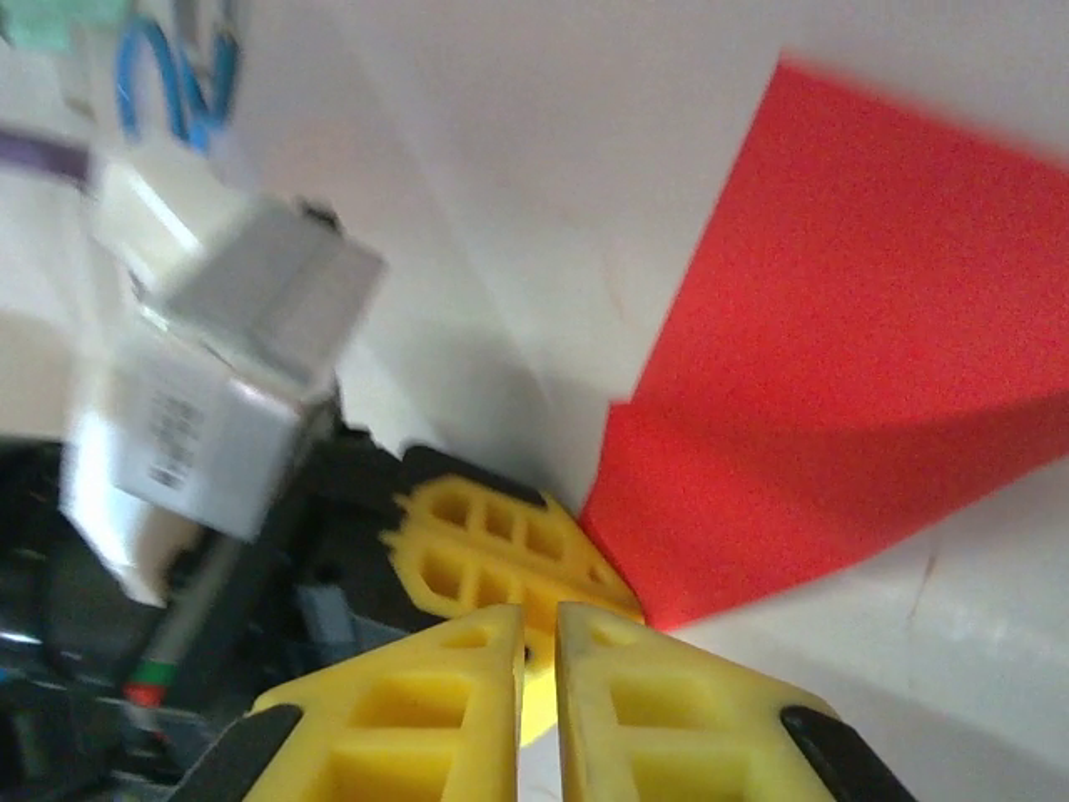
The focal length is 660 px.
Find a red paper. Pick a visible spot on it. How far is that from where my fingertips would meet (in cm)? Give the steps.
Where the fingertips would meet: pixel (540, 635), depth ≈ 9.4 cm
Red paper: pixel (856, 371), depth ≈ 11.4 cm
Forward = object depth - fingertip depth = 11.4 - 9.4 = 2.0 cm
Right of the fingertips ≈ 5.5 cm
Down from the fingertips ≈ -3.9 cm
Distance = √(forward² + right² + down²) = √(2.0² + 5.5² + (-3.9)²) = 7.0 cm
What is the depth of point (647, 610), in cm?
15.8
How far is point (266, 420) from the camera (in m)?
0.090
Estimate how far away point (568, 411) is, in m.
0.171
